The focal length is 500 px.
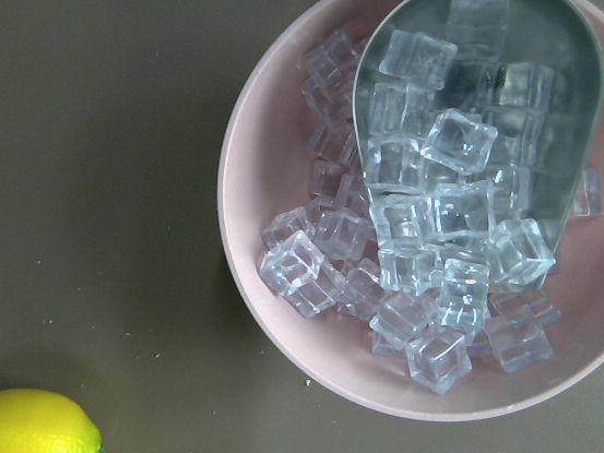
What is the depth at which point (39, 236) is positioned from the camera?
0.327 m

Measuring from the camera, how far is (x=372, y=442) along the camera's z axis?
0.335 m

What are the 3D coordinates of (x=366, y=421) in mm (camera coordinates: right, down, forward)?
(42, 129, 334)

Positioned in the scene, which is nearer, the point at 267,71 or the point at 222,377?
the point at 267,71

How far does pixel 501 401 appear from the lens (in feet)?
0.769

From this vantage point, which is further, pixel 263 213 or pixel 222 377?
pixel 222 377

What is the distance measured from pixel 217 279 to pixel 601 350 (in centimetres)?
21.5

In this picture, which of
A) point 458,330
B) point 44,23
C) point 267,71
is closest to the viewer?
point 267,71

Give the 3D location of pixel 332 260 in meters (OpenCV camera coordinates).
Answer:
(0.016, 0.018, 0.271)

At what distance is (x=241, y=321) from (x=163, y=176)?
0.352 feet

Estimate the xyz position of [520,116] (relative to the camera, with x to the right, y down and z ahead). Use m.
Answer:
(0.098, -0.049, 0.228)

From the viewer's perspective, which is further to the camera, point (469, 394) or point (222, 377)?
point (222, 377)

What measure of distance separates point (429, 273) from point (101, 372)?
0.750 ft

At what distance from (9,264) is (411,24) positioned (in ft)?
0.943

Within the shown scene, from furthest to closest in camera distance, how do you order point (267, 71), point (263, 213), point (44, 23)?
1. point (44, 23)
2. point (263, 213)
3. point (267, 71)

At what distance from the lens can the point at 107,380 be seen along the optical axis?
0.334m

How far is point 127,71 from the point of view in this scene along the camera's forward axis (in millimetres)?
318

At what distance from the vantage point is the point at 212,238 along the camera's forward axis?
1.070 ft

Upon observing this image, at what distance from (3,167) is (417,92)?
0.265 meters

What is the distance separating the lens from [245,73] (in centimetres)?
31.8

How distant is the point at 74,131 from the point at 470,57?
0.241 meters

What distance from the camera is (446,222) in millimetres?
235

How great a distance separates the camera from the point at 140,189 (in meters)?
0.324
